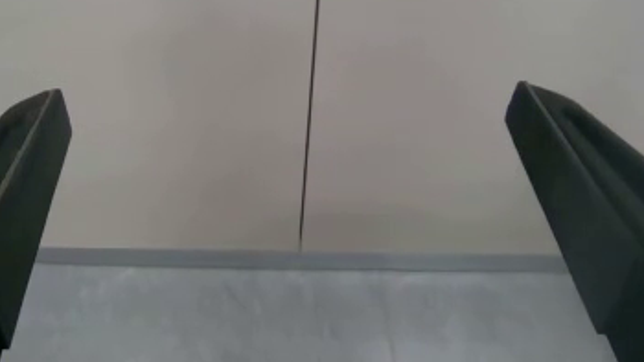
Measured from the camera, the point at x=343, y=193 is 74.3 cm away.
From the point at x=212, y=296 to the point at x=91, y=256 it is 19.5 cm.
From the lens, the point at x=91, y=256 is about 89.1 cm away.
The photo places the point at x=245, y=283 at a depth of 91.4 cm.
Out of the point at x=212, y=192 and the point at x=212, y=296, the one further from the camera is the point at x=212, y=296.
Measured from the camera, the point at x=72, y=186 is 68.4 cm away.
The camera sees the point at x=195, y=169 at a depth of 68.6 cm.
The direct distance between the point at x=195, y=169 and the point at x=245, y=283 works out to 28.5 cm.
